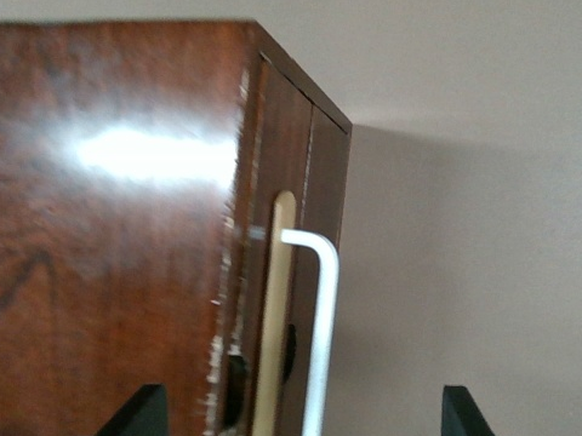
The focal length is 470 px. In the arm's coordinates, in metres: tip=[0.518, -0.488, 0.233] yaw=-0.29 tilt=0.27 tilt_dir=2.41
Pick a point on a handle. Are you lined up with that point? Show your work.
Handle: pixel (317, 360)
Where the gripper would land: (390, 312)
Gap right in the image ≈ -0.018 m
Gap up in the image ≈ -0.003 m
Image right, in the arm's axes = (cos(yaw), sin(yaw)) = (cos(-0.29), sin(-0.29)) = (0.958, -0.286)
Image up, in the arm's axes = (-sin(yaw), cos(yaw)) = (0.286, 0.958)
Move = gap right × image right + gap up × image up = -0.018 × (0.958, -0.286) + (-0.003) × (0.286, 0.958) = (-0.018, 0.002) m
New position = tip + move = (0.518, -0.488) + (-0.018, 0.002) = (0.500, -0.486) m
Distance to move = √((-0.018)² + 0.002²) = 0.018 m
Lined up (within 0.02 m)? 0.018 < 0.02, so yes
